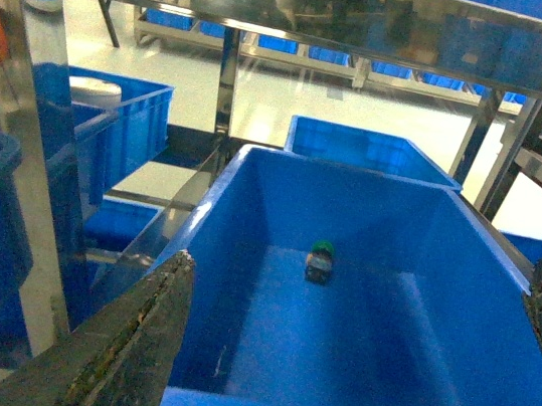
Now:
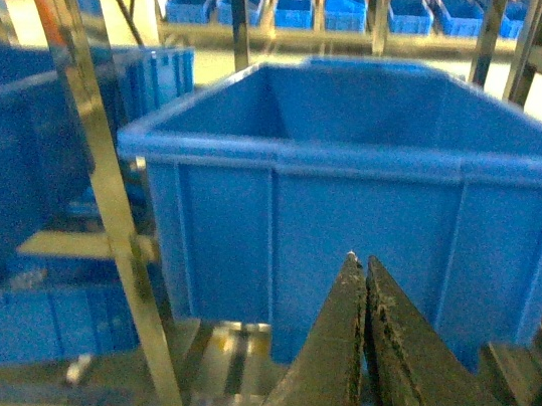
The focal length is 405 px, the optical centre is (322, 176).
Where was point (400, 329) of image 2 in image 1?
on the gripper
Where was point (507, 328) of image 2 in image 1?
out of view
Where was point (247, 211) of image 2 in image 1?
out of view
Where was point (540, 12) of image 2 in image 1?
[533, 117]
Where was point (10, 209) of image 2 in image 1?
out of view
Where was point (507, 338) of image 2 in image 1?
out of view
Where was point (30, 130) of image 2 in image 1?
out of view
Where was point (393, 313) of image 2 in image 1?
on the gripper
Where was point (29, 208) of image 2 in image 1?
out of view
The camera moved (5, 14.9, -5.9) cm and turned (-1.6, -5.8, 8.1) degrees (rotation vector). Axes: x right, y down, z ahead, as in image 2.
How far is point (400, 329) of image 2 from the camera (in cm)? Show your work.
Same point in image 1: it moves with the camera, so can't triangulate
Depth ≈ 7.3 cm
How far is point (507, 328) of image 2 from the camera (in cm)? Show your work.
Same point in image 1: out of view, so can't triangulate
Depth ≈ 33.1 cm
